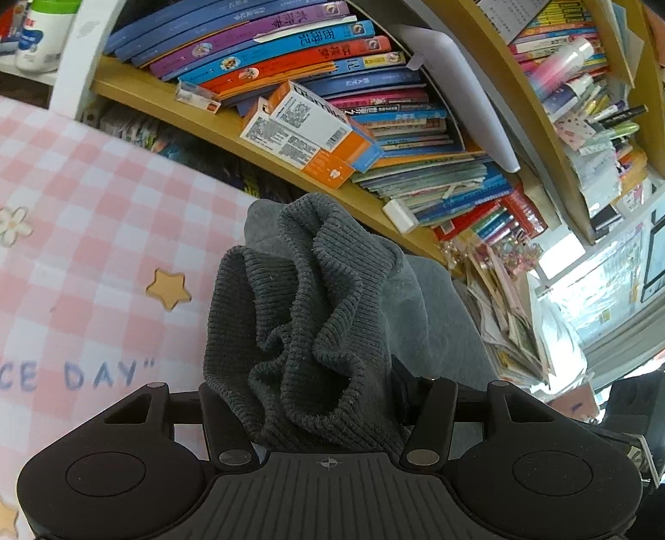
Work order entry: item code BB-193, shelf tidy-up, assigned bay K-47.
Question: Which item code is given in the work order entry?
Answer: The item code in the entry is BB-193.

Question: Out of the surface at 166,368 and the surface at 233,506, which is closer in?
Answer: surface at 233,506

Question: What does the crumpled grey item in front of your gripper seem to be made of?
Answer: It seems to be made of soft knitted fabric with a ribbed texture.

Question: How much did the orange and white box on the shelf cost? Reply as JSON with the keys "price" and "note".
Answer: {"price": null, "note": "The photo can't show what the box cost."}

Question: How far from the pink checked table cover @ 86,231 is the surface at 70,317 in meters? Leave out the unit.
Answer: 0.07

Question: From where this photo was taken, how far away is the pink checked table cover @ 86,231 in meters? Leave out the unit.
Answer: 0.18

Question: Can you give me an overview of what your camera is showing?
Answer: A black gripper is at a bunched grey knitted item, beside a pink and white checked surface decorated with stars and a flower. Behind it are wooden shelves packed with books and papers, with an orange and white box on one of them. The view is tilted, and a bright area is visible at the right.

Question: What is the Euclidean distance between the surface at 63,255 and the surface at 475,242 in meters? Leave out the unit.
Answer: 0.72

